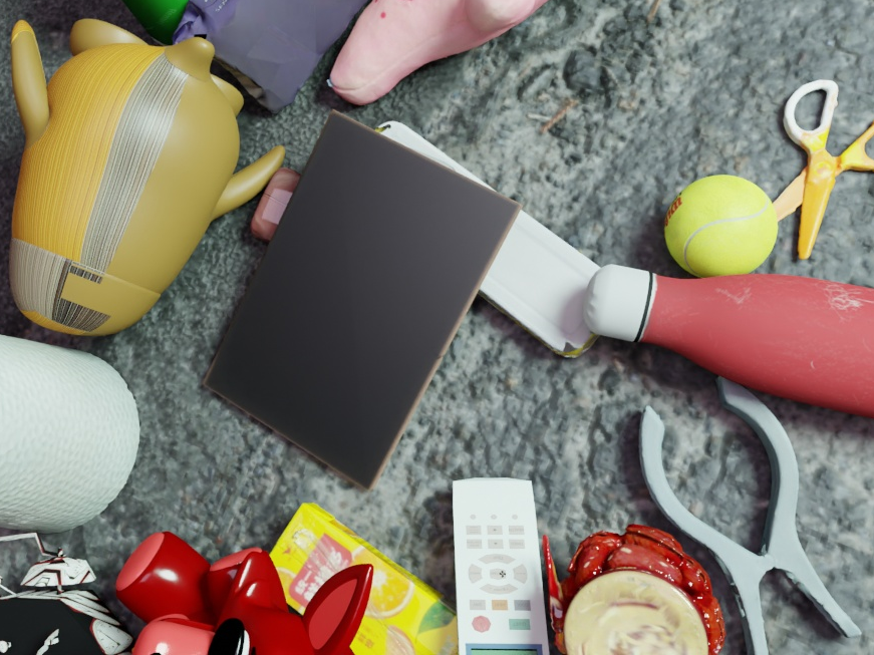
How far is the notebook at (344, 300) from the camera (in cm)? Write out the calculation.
Opposite edges: (428, 158), (284, 437)
Real size ≈ 20.7 cm
Size in the image = √((428 - 284)² + (437 - 158)²) = 314 px
Focal length ≈ 920 px
Depth = focal length × real size / size in the image = 920 × 20.7 / 314 = 60.6 cm
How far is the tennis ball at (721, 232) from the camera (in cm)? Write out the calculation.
Opposite edges: (664, 227), (778, 227)
Real size ≈ 7.1 cm
Size in the image = 778 - 664 = 114 px
Depth = focal length × real size / size in the image = 920 × 7.1 / 114 = 57.3 cm
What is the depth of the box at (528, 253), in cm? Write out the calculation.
Opposite edges: (377, 130), (588, 285)
Real size ≈ 17.6 cm
Size in the image = √((588 - 377)² + (285 - 130)²) = 262 px
Depth = focal length × real size / size in the image = 920 × 17.6 / 262 = 61.8 cm
